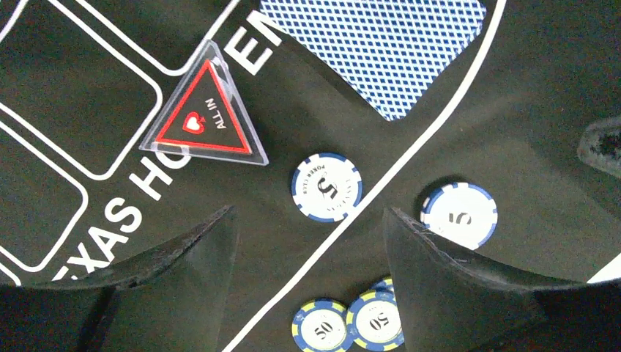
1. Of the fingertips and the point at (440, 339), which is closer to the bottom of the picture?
The point at (440, 339)
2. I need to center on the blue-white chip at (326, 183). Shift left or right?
right
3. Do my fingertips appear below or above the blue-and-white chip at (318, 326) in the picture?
Above
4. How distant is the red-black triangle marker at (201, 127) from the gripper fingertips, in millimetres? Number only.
76
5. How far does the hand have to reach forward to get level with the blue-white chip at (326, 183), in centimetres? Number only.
2.9
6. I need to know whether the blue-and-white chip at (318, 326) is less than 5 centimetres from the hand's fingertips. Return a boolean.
False
